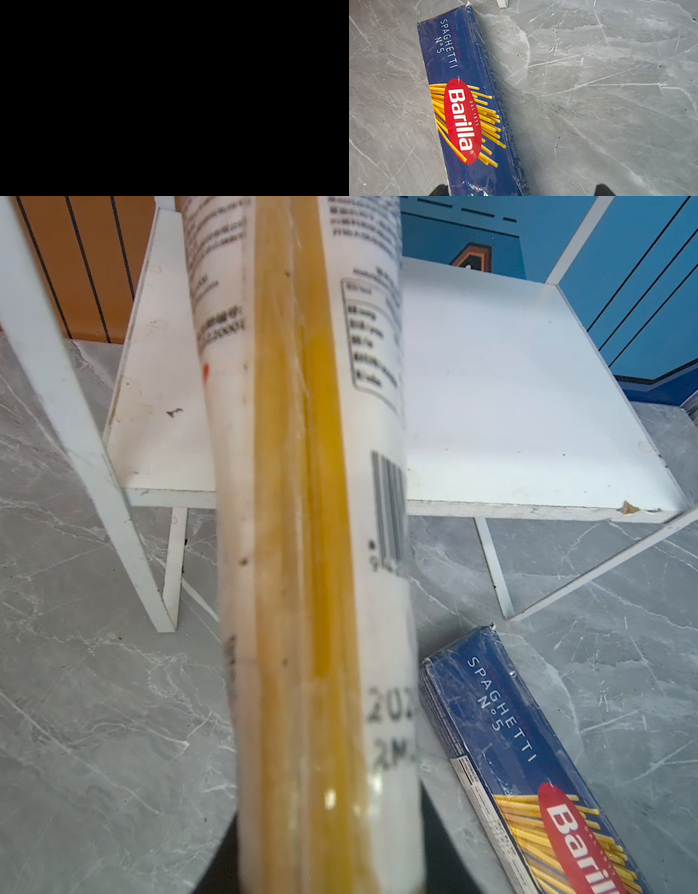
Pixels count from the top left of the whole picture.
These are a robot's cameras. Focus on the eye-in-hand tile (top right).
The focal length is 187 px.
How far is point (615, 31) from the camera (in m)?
0.234
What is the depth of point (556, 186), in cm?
19.2
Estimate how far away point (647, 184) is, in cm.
18.2
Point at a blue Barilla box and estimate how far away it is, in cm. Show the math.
Position in the image: (466, 114)
Edge pixels: (442, 149), (510, 130)
Apparent size = sqrt((510 - 442)**2 + (149 - 130)**2) = 71 px
True size ~ 6.7 cm
Distance = focal length * true size / apparent size = 187 * 6.7 / 71 = 17.6 cm
